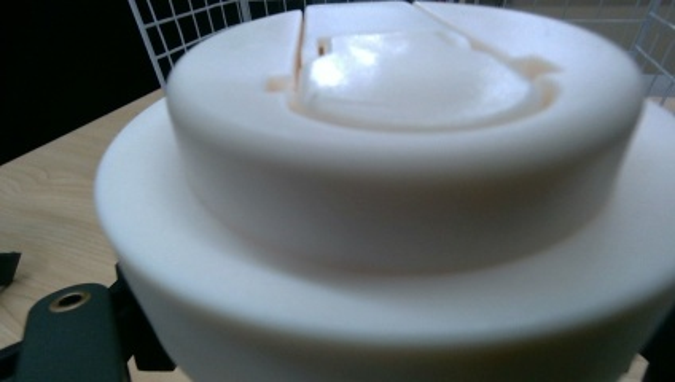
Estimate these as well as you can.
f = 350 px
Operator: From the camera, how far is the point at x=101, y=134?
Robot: about 47.8 centimeters
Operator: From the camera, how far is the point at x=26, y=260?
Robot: about 28.9 centimeters
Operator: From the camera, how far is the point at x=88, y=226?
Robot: about 31.5 centimeters
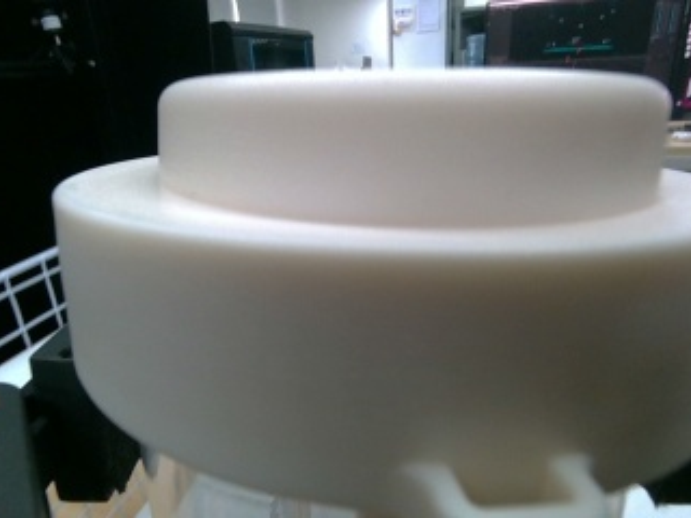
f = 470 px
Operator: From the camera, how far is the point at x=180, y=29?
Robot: about 124.1 centimeters
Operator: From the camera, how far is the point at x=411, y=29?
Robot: about 368.4 centimeters
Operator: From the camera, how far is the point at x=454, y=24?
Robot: about 361.0 centimeters
